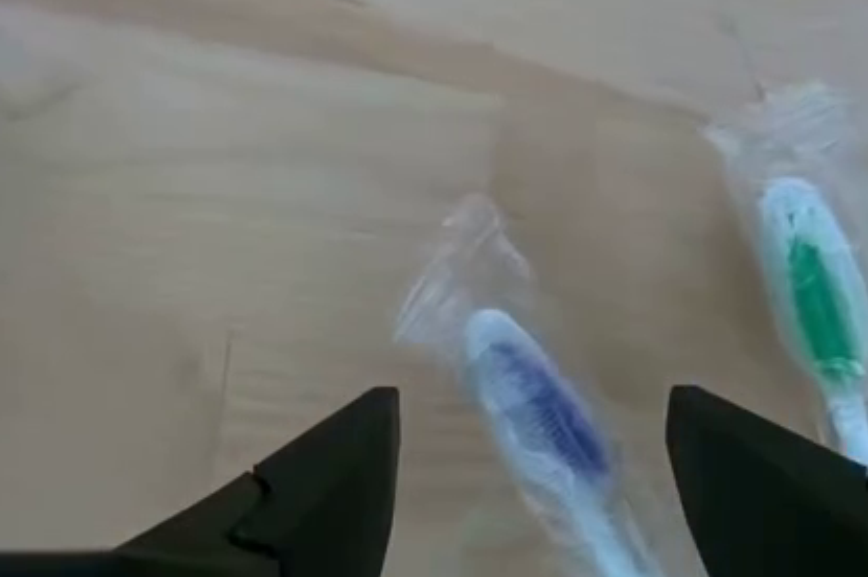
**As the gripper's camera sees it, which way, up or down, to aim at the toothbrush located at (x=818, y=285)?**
up

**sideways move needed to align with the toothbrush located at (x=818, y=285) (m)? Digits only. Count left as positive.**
-0.044

